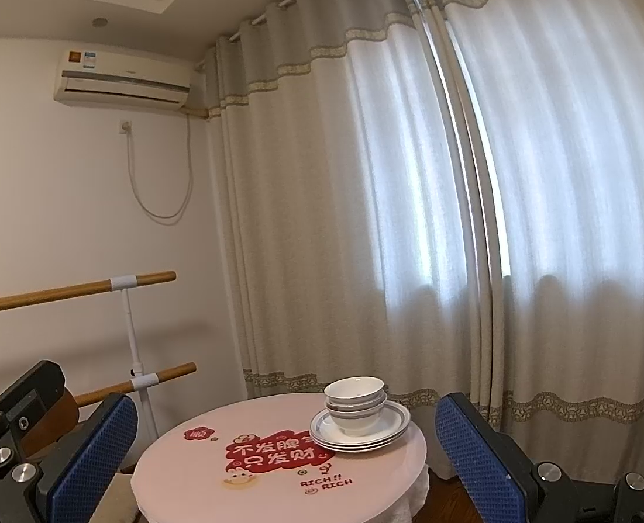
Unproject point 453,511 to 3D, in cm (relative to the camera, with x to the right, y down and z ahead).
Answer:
(55.3, 96.4, 111.1)

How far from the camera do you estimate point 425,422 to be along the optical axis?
4.612 ft

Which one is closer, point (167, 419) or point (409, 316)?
point (409, 316)

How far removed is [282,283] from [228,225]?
0.573m

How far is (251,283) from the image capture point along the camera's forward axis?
1.995 meters

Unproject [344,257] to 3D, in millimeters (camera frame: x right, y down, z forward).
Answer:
(103, -19, 1672)

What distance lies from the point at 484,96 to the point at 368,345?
1.197 m

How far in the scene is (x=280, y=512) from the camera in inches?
17.68

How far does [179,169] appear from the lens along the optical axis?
83.51 inches

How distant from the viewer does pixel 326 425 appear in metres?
0.704

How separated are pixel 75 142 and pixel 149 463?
1725 millimetres

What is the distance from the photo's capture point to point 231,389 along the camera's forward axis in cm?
220.5

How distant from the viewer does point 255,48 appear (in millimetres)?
1948

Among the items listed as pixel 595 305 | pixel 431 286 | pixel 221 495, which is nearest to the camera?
pixel 221 495

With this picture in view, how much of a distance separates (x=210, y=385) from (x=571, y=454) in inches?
79.05

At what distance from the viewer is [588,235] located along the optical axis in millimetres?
1055

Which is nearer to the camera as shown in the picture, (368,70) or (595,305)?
(595,305)

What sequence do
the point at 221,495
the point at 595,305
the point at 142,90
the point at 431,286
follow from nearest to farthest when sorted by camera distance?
the point at 221,495
the point at 595,305
the point at 431,286
the point at 142,90

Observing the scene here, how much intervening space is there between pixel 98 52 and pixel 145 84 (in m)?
0.381

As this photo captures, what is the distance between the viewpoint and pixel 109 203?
1.700m

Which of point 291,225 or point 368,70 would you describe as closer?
point 368,70

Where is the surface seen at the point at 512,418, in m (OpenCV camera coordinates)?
(0.749, 0.579, 1.152)

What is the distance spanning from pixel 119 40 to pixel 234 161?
1.179 metres
